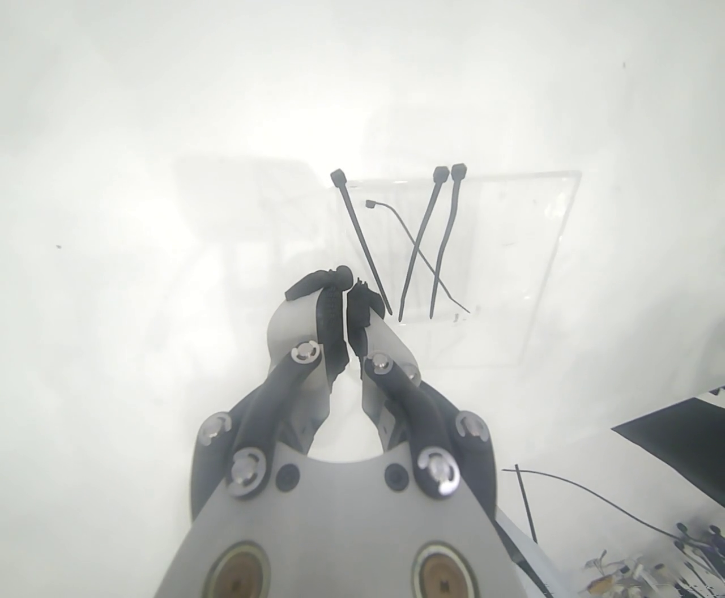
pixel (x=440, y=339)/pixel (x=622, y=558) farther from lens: pixel (x=622, y=558)
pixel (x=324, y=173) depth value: 138 mm
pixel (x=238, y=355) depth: 170 mm
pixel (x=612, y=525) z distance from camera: 2198 mm
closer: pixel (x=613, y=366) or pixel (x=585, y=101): pixel (x=585, y=101)
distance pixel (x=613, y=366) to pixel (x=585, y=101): 235 mm
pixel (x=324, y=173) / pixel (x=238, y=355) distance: 128 mm
